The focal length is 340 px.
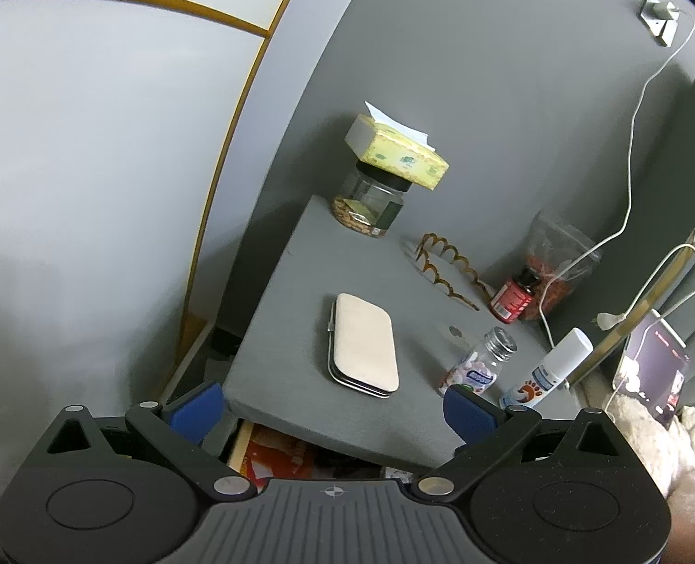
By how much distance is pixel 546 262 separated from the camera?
56.1cm

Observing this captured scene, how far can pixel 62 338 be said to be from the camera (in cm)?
19.8

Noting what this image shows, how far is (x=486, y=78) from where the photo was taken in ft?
1.533

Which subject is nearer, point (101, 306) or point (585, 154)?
point (101, 306)

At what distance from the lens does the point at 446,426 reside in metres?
0.288

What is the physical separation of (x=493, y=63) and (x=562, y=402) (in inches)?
21.06

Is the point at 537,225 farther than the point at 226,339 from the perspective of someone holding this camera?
No

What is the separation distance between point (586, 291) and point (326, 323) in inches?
20.72

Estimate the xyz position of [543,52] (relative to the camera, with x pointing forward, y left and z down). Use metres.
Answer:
(0.432, -0.335, -0.396)

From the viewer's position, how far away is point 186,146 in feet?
0.923

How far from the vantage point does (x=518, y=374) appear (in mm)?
424

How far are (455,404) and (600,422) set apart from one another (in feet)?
0.198

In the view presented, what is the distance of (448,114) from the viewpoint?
0.504 meters

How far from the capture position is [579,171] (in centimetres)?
53.8

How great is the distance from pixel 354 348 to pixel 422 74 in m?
0.439

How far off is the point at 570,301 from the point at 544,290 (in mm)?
127

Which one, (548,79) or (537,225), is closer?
(548,79)

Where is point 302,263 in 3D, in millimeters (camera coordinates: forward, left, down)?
(380, 49, -20)

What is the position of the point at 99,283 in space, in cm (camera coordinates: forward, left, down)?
(23.4, 20.2, -0.4)

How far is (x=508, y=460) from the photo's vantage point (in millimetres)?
70

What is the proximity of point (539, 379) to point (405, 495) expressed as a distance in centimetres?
35.2

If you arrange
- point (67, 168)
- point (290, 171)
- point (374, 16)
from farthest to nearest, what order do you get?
point (290, 171) > point (374, 16) > point (67, 168)

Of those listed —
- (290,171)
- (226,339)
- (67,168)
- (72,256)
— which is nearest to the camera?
(67,168)
